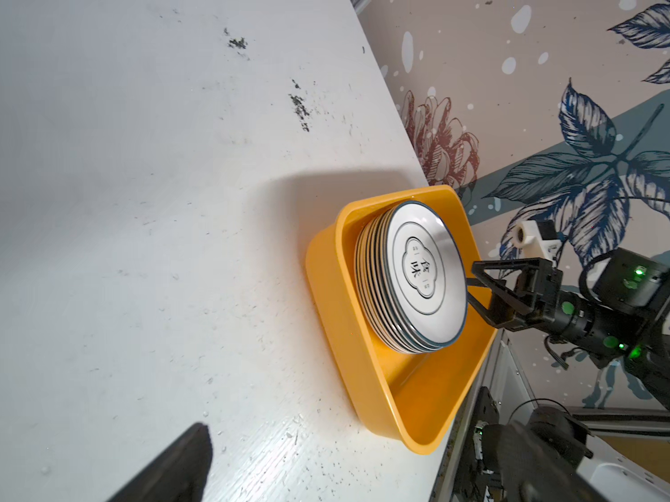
From the jaws, how far left or right is the yellow plastic bin at pixel [408, 391]?
A) 2.9 inches left
B) 2.9 inches right
B) 2.9 inches right
How far does the hand need to go straight ahead to be even with the yellow plastic bin at pixel [408, 391]?
A) 8.6 inches
B) 5.2 inches
A) 8.6 inches
